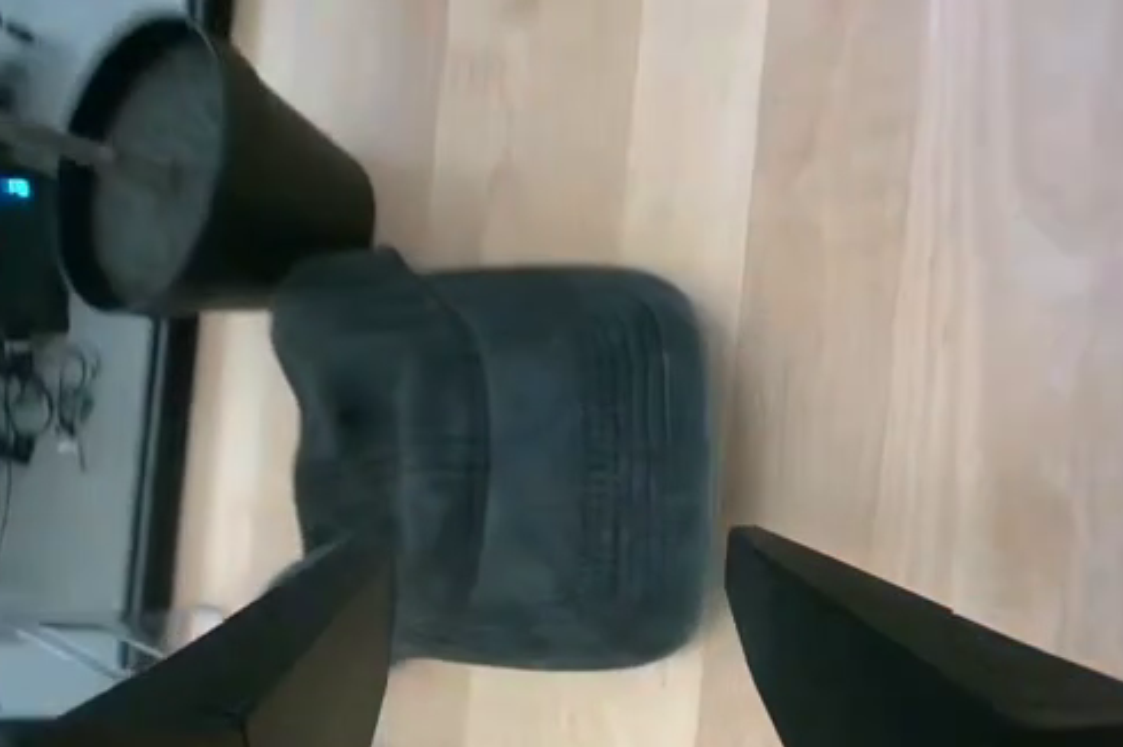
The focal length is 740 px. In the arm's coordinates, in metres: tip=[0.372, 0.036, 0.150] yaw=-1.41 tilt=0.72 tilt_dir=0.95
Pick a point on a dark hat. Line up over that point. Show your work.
Dark hat: pixel (503, 386)
Spot straight below the gripper: (773, 534)
Error right in the picture ≈ -0.079 m
Error up in the picture ≈ 0.050 m
Picture right, in the arm's axes = (cos(yaw), sin(yaw)) = (cos(-1.41), sin(-1.41)) = (0.160, -0.987)
Picture up, in the arm's axes = (-sin(yaw), cos(yaw)) = (0.987, 0.160)
Move = error right * picture right + error up * picture up = -0.079 * (0.160, -0.987) + 0.050 * (0.987, 0.160) = (0.037, 0.086) m
Target = tip + move = (0.372, 0.036) + (0.037, 0.086) = (0.409, 0.122) m
Length of the move = sqrt(0.037^2 + 0.086^2) = 0.094 m
Lined up already (within 0.02 m)? 0.094 >= 0.02, so no
